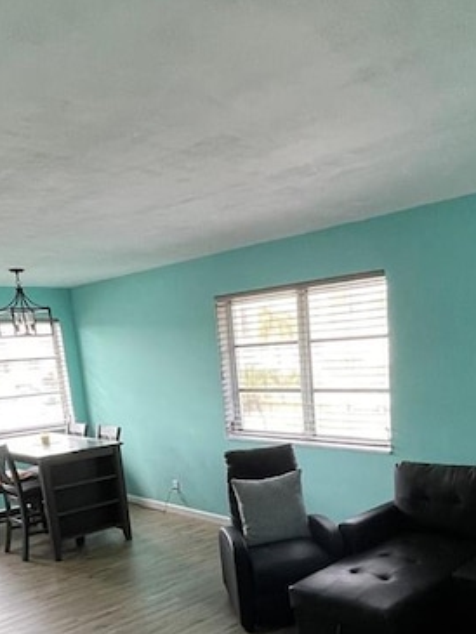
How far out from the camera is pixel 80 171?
3.15m

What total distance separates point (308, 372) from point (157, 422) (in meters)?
2.27

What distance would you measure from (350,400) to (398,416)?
55 centimetres

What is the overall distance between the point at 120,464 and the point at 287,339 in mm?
2031

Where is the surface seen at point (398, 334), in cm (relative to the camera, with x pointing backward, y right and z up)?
(-411, 118, -16)

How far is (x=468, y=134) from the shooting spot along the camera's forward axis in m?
2.77

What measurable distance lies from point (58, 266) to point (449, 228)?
12.5ft

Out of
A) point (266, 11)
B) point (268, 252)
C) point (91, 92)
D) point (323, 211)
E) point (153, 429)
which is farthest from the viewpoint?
point (153, 429)

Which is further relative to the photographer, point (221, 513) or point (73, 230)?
point (221, 513)

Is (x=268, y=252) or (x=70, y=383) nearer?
(x=268, y=252)

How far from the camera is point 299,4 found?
70.0 inches

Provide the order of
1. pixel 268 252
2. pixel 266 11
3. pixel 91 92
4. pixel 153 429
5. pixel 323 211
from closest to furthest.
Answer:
pixel 266 11 < pixel 91 92 < pixel 323 211 < pixel 268 252 < pixel 153 429

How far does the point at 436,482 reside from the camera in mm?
3385

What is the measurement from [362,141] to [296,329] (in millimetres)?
2341

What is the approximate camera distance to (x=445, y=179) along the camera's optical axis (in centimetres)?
348

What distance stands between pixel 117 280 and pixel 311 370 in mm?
2918

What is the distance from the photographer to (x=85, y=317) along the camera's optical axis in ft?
24.4

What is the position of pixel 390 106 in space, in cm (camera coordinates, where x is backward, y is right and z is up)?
(-245, 61, 76)

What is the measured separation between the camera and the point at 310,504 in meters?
4.73

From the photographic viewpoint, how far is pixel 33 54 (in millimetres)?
2035

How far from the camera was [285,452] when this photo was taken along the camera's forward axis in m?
4.19

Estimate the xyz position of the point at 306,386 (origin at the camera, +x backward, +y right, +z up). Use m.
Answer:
(-4.89, 0.61, -0.63)

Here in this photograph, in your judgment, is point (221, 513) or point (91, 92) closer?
point (91, 92)
